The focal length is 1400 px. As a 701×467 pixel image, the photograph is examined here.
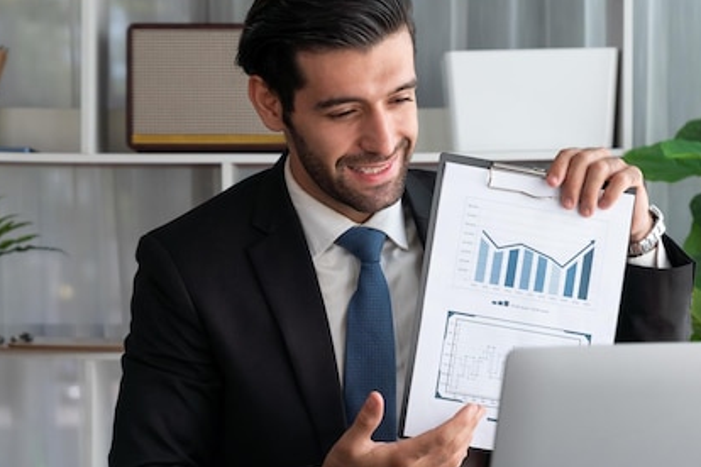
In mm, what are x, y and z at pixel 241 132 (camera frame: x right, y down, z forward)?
(-244, -225, 3145)

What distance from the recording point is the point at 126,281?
349 centimetres

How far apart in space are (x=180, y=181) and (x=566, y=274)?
201cm

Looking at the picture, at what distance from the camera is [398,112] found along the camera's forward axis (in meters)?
1.86

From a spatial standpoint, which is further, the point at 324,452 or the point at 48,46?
the point at 48,46

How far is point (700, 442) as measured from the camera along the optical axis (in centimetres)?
110

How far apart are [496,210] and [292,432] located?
42cm

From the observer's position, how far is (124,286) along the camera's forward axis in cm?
349

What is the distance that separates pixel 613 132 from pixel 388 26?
4.60ft

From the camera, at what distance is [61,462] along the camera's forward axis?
3.51 metres

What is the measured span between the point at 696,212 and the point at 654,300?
135cm

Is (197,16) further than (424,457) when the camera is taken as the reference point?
Yes

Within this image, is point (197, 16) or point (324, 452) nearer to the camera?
point (324, 452)

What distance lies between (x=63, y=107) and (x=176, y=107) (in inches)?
19.0

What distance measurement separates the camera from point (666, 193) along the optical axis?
11.4 feet

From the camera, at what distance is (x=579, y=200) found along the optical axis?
1626mm

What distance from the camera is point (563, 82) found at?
10.1ft

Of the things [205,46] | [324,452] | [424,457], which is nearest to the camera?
[424,457]

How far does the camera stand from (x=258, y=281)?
1.84 m

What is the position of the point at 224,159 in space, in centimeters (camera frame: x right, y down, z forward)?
(-28, -17, 316)

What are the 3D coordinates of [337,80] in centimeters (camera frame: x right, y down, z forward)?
(-2, -20, 185)

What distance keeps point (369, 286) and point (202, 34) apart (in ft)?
4.83

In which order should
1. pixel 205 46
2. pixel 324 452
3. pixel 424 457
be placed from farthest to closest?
pixel 205 46 > pixel 324 452 > pixel 424 457
